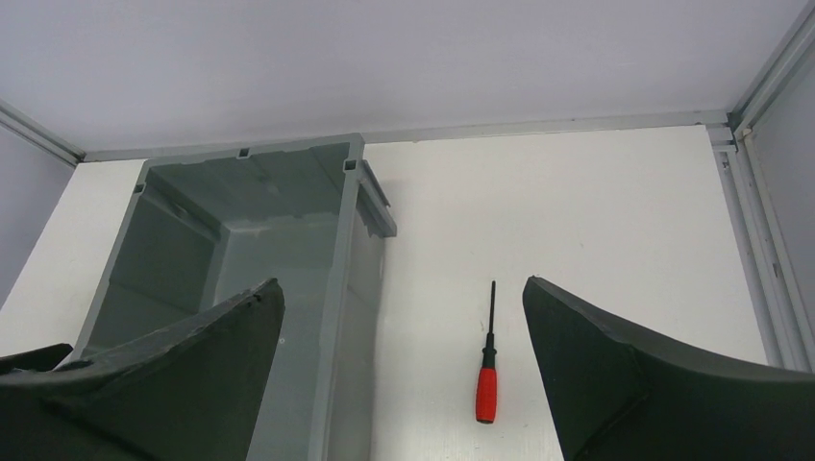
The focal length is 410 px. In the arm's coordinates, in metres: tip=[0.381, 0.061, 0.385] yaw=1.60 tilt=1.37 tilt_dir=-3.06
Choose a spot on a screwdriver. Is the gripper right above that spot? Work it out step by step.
Screwdriver: pixel (487, 370)
Going straight down, the gripper lands at: (481, 392)
Error right in the image ≈ 0.009 m
Error up in the image ≈ 0.024 m
Image right, in the arm's axes = (cos(yaw), sin(yaw)) = (cos(1.60), sin(1.60)) = (-0.029, 1.000)
Image up, in the arm's axes = (-sin(yaw), cos(yaw)) = (-1.000, -0.029)
Move = error right × image right + error up × image up = 0.009 × (-0.029, 1.000) + 0.024 × (-1.000, -0.029) = (-0.024, 0.008) m
Goal = tip + move = (0.381, 0.061) + (-0.024, 0.008) = (0.357, 0.069) m
Distance to move = √((-0.024)² + 0.008²) = 0.025 m
Lined up (within 0.02 m)? 0.025 ≥ 0.02, so no
